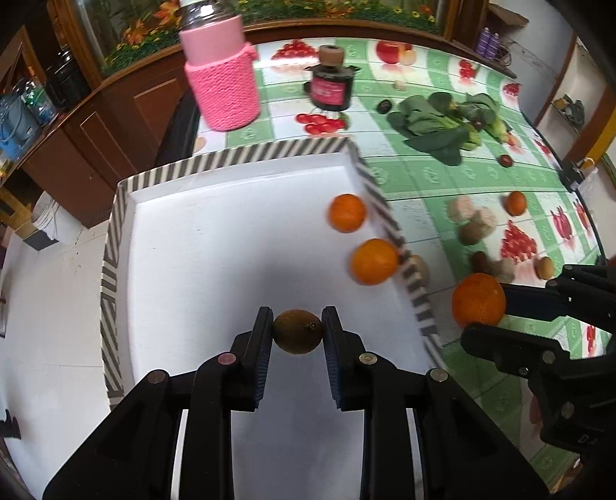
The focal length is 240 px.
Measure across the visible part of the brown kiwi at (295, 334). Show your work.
Actual size ≈ 2.3 cm
Opposite edges: (288, 353), (306, 310)
Apparent size = √((306 - 288)² + (353 - 310)²) = 47 px
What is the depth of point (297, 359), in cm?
15.2
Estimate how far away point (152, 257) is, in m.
0.177
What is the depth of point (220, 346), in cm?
15.3
